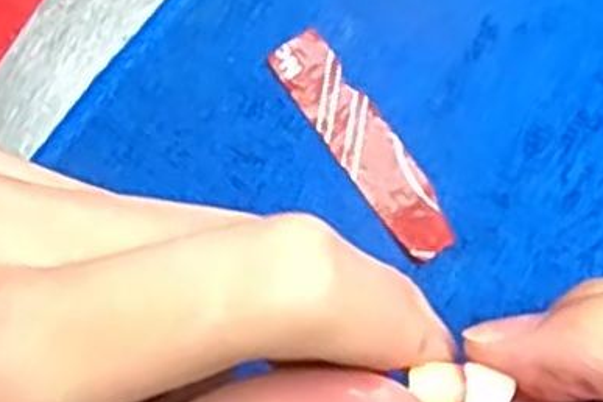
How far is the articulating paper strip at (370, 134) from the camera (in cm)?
24.0
